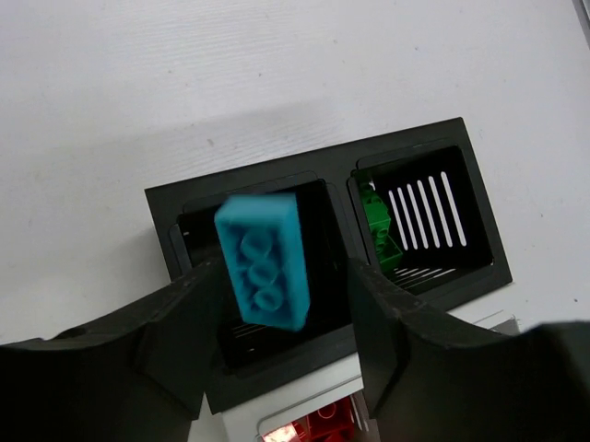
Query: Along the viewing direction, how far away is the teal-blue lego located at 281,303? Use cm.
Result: 13.4 cm.
